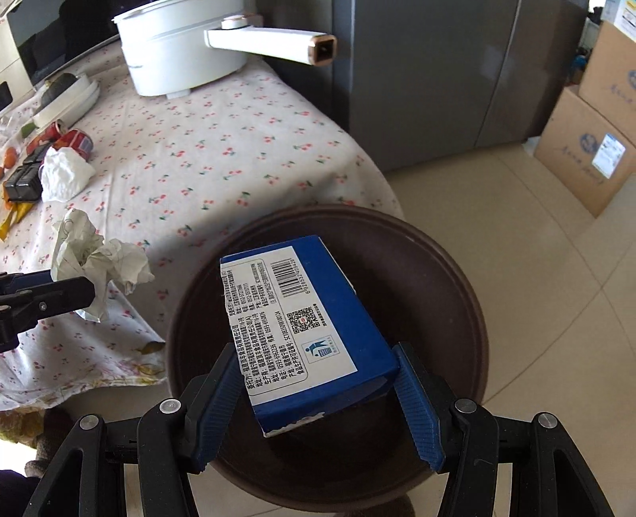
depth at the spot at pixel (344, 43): 15 in.
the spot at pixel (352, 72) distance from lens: 16 in.
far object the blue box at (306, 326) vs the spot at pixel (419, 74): The spot at pixel (419, 74).
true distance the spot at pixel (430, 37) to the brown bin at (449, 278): 17 in.
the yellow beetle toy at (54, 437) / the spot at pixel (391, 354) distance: Not in view.
